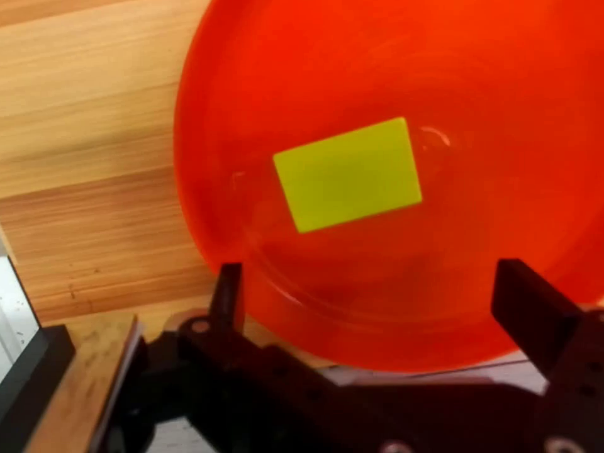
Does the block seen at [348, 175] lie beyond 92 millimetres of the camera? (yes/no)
Yes.
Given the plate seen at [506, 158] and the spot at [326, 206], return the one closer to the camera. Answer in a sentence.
In the depth comparison of the plate seen at [506, 158] and the spot at [326, 206], the closer one is the spot at [326, 206].
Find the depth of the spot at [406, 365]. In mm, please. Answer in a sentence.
The range from the camera to the spot at [406, 365] is 193 millimetres.
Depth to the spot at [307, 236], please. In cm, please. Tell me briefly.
The spot at [307, 236] sits 19.5 centimetres from the camera.
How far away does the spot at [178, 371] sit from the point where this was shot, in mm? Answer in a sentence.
The camera sees the spot at [178, 371] at a depth of 111 millimetres.
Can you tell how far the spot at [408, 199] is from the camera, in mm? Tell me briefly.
The spot at [408, 199] sits 148 millimetres from the camera.
